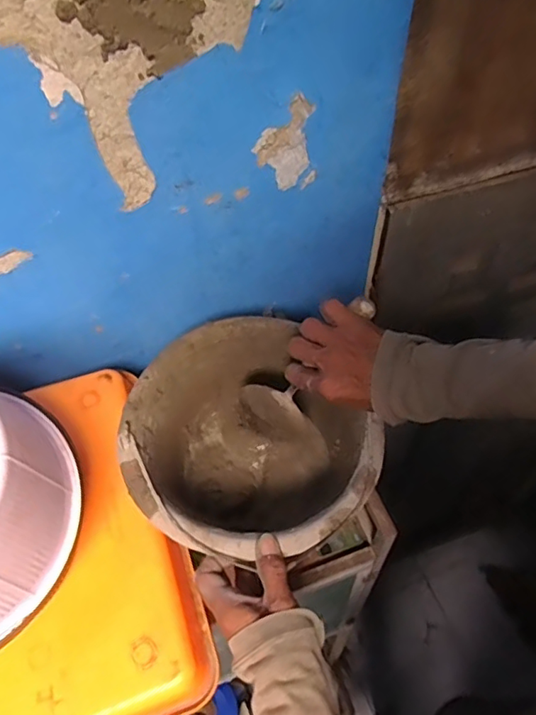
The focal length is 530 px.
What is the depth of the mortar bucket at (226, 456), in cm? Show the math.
Edge pixels: (162, 349), (323, 542)
Actual size: about 26.4 cm
Size in pixels = sqrt((323 - 162)^2 + (542 - 349)^2) = 251 px
Depth = focal length * actual size / size in pixels = 530 * 26.4 / 251 = 55.7 cm
